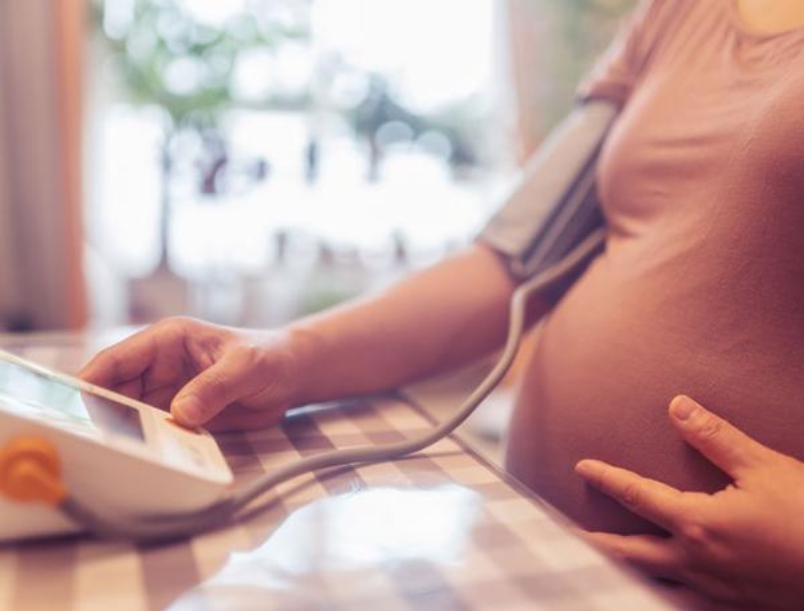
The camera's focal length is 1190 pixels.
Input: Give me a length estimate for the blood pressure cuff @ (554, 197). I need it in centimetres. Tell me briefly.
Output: Tip to tip, the blood pressure cuff @ (554, 197) measures about 13.5cm.
